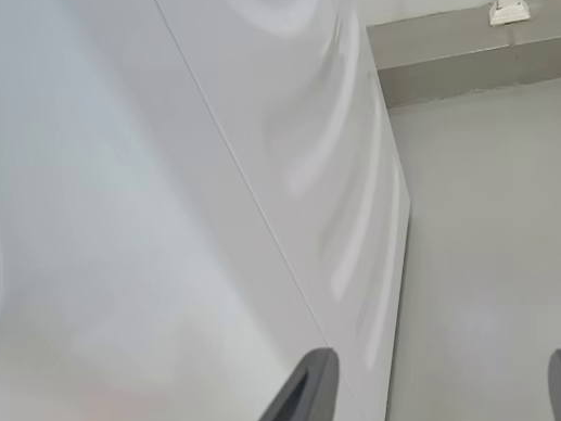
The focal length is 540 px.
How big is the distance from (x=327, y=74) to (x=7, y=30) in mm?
238

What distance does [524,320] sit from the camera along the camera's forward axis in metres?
0.443

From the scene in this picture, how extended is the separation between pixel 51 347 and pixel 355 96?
0.981 feet

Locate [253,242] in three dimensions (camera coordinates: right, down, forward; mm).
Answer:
(-12, 15, 262)

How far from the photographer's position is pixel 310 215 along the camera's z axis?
332 mm

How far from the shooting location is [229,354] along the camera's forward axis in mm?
270

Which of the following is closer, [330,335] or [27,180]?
[27,180]

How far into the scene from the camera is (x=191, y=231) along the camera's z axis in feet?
0.748

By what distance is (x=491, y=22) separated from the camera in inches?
32.92

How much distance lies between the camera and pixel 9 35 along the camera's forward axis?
19.9cm

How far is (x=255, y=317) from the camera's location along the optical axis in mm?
254

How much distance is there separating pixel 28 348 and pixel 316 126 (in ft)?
0.667

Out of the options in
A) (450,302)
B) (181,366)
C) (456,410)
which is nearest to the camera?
(181,366)

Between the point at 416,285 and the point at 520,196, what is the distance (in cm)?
16.9

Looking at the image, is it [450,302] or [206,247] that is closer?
[206,247]

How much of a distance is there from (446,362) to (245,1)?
311 mm

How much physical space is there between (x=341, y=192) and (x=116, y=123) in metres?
0.209

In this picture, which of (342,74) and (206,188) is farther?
(342,74)

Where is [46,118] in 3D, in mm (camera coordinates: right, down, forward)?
(-75, -28, 214)

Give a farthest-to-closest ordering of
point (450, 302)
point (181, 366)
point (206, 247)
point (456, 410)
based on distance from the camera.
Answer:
point (450, 302)
point (456, 410)
point (181, 366)
point (206, 247)

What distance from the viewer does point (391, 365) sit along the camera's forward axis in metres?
0.465

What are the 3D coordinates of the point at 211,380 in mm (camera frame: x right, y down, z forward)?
(-37, 88, 288)

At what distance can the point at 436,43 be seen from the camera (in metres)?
0.846
